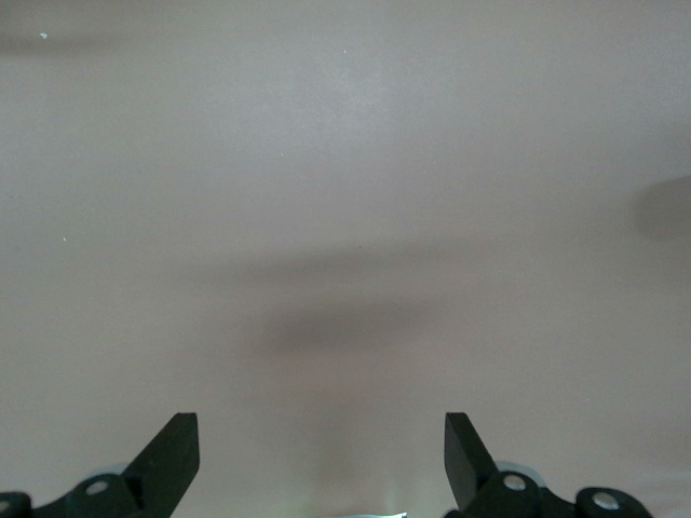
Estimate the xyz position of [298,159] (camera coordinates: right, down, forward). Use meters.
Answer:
(-0.064, -0.132, 0.530)

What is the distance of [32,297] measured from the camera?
1.865ft

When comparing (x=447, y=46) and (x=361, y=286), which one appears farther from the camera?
(x=361, y=286)

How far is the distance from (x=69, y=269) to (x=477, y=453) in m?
0.606

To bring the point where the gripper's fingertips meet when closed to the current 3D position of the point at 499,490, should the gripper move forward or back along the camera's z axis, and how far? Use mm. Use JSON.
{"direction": "back", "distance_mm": 63}

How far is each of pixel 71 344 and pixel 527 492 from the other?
65.9 centimetres

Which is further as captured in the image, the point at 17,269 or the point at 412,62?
the point at 17,269

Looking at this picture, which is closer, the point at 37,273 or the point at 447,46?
the point at 447,46

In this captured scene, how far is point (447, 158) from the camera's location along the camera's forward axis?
1.755ft

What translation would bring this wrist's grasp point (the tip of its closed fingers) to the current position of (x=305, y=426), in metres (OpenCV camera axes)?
(-0.057, 0.187, 0.472)

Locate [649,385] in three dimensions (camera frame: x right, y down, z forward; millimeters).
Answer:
(460, 187, 634)

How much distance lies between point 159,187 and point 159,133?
67mm

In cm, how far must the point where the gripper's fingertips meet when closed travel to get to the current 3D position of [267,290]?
42.5

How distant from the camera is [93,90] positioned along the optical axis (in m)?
0.501

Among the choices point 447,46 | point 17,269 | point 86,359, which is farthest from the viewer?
point 86,359

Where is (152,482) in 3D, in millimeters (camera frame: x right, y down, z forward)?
(-56, 62, 118)

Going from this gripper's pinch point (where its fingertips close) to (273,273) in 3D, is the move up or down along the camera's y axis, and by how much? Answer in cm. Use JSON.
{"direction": "up", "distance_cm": 4.9}

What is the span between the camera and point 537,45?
502mm

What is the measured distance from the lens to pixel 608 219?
563mm

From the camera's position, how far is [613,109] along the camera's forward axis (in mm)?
524

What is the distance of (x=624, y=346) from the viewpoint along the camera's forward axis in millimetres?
615

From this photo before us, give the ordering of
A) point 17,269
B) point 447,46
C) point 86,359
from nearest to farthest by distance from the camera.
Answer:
point 447,46 → point 17,269 → point 86,359

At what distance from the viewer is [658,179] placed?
55.0 cm

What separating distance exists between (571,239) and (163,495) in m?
0.581

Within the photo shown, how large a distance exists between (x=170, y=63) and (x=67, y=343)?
0.410 m

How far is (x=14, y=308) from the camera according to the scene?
571mm

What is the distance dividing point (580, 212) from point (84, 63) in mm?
651
